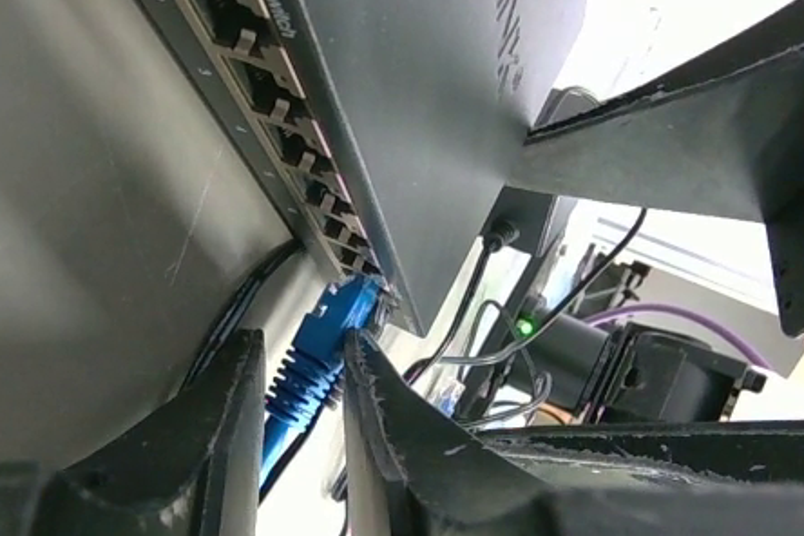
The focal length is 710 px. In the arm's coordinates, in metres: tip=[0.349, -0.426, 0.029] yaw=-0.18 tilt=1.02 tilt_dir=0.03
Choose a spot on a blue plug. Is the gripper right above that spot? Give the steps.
Blue plug: pixel (334, 326)
Where the gripper would land: (301, 345)
Offset right in the picture ≈ 0.004 m
Offset up in the picture ≈ 0.006 m
Picture right, in the arm's axes = (cos(yaw), sin(yaw)) = (cos(-0.18), sin(-0.18)) = (0.984, -0.179)
Picture up, in the arm's axes = (-sin(yaw), cos(yaw)) = (0.179, 0.984)
Move = offset right × picture right + offset up × picture up = 0.004 × (0.984, -0.179) + 0.006 × (0.179, 0.984) = (0.005, 0.005) m
New position = tip + move = (0.349, -0.426) + (0.005, 0.005) = (0.354, -0.421) m
Length of the move = √(0.005² + 0.005²) = 0.007 m
Lined up (within 0.02 m)? 0.007 < 0.02, so yes
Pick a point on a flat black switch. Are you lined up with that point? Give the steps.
Flat black switch: pixel (433, 37)
Where the gripper would land: (301, 345)
Offset right in the picture ≈ 0.008 m
Offset up in the picture ≈ 0.069 m
Picture right, in the arm's axes = (cos(yaw), sin(yaw)) = (cos(-0.18), sin(-0.18)) = (0.984, -0.179)
Picture up, in the arm's axes = (-sin(yaw), cos(yaw)) = (0.179, 0.984)
Move = offset right × picture right + offset up × picture up = 0.008 × (0.984, -0.179) + 0.069 × (0.179, 0.984) = (0.020, 0.066) m
New position = tip + move = (0.349, -0.426) + (0.020, 0.066) = (0.369, -0.360) m
Length of the move = √(0.020² + 0.066²) = 0.069 m
Lined up (within 0.02 m)? 0.069 ≥ 0.02, so no
